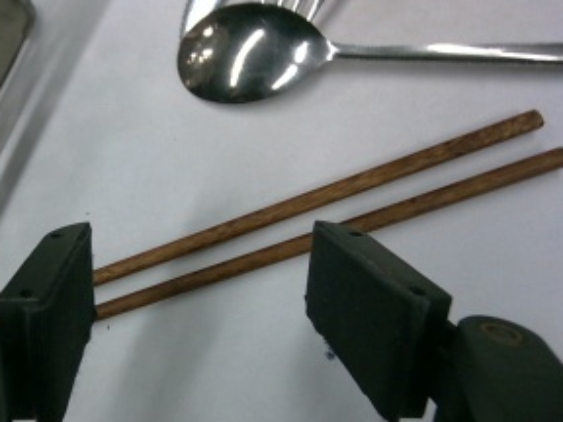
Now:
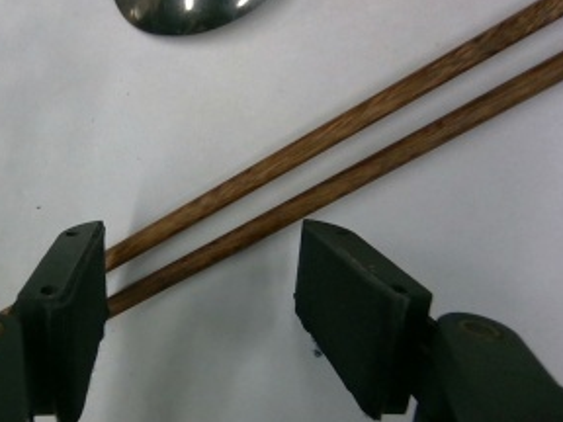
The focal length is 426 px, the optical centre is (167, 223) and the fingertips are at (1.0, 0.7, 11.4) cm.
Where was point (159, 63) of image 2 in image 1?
[203, 120]
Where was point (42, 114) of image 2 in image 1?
[105, 142]
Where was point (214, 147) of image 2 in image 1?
[234, 190]
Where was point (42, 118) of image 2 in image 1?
[105, 145]
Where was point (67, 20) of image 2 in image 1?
[139, 78]
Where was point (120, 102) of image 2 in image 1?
[167, 144]
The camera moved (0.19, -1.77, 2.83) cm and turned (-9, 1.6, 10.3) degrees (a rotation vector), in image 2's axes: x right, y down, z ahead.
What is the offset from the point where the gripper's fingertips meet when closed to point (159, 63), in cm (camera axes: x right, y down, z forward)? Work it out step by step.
Same point in image 1: (203, 120)
Lens distortion: small
Without the rotation = (203, 120) rotated by (9, -1.6, -10.3) degrees = (167, 42)
Parallax in y = 42 - 63 = -21 px
Pixels from centre = 42 - 223 = -181 px
Depth = (focal length * move down - pixels from centre * move ahead) / parallax = (426 * (-1.77) - (-181) * 2.83) / (-21) = (-754.02 - (-512.23)) / (-21) = -241.79 / (-21) = 11.5 cm
Right of the camera = (x - centre x) * depth / focal length = (159 - 167) * 11.5 / 426 = -0.2 cm
Down from the camera = (y - centre y) * depth / focal length = (63 - 223) * 11.5 / 426 = -4.3 cm
Offset = (right, down, depth) - fingertips = (-0.2, -4.3, 11.5) - (1.0, 0.7, 11.4) = (-1.2, -5.0, 0.1) cm
Between the fingers? no
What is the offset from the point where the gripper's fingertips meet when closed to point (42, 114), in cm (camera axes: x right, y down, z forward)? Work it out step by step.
Same point in image 1: (105, 142)
Lens distortion: small
Without the rotation = (105, 142) rotated by (9, -1.6, -10.3) degrees = (70, 84)
Parallax in y = 84 - 114 = -30 px
Pixels from centre = 84 - 223 = -139 px
Depth = (focal length * move down - pixels from centre * move ahead) / parallax = (426 * (-1.77) - (-139) * 2.83) / (-30) = (-754.02 - (-393.37)) / (-30) = -360.65 / (-30) = 12.0 cm
Right of the camera = (x - centre x) * depth / focal length = (42 - 167) * 12.0 / 426 = -3.5 cm
Down from the camera = (y - centre y) * depth / focal length = (114 - 223) * 12.0 / 426 = -3.1 cm
Offset = (right, down, depth) - fingertips = (-3.5, -3.1, 12.0) - (1.0, 0.7, 11.4) = (-4.5, -3.8, 0.6) cm
Between the fingers? no
